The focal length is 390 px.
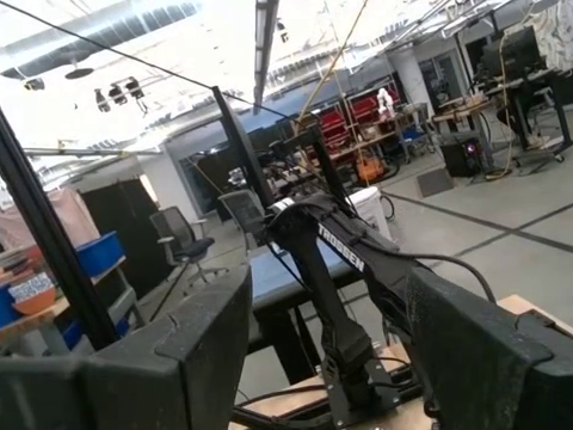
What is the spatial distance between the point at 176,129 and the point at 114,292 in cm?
288.2

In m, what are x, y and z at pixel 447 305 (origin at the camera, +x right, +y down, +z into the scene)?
(0.034, 0.019, 0.080)

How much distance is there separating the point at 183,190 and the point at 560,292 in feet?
15.741

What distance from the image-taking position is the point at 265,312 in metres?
1.129

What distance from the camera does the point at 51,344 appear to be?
240.1 cm

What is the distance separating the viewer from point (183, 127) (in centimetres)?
564.1

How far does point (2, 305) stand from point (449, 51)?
6644 mm

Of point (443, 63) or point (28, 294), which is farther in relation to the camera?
point (443, 63)

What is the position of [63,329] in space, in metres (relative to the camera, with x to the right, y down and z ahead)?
(-1.542, 0.790, 2.707)

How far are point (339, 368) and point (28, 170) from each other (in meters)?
0.627

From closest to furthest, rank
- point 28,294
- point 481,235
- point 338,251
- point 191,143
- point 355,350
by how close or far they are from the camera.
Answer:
point 338,251 → point 355,350 → point 28,294 → point 481,235 → point 191,143

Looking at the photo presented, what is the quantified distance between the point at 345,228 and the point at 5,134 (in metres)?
0.542

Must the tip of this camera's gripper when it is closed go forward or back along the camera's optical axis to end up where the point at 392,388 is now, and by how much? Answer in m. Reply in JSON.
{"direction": "forward", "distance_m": 0.610}

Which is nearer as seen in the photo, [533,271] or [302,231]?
[302,231]

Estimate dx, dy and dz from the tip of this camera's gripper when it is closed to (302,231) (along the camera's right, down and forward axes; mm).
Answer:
(13, 7, 524)

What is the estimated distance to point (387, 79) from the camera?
6.344 m

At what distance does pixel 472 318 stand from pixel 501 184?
5073 millimetres

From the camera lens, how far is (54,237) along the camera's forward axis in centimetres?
63.5

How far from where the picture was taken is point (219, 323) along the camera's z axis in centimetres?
7.6

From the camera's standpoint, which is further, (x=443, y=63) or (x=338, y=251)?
(x=443, y=63)

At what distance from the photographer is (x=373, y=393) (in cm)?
71.6

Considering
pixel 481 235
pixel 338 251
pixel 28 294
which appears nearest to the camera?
pixel 338 251

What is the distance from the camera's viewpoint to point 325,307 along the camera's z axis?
663 millimetres

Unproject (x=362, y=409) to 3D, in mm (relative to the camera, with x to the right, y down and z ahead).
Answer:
(141, 359, 711)

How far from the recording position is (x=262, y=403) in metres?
0.873

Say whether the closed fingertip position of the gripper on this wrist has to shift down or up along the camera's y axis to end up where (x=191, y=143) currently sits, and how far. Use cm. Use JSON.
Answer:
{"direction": "up", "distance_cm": 106.5}

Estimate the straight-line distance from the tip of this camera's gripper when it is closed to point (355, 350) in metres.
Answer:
0.627
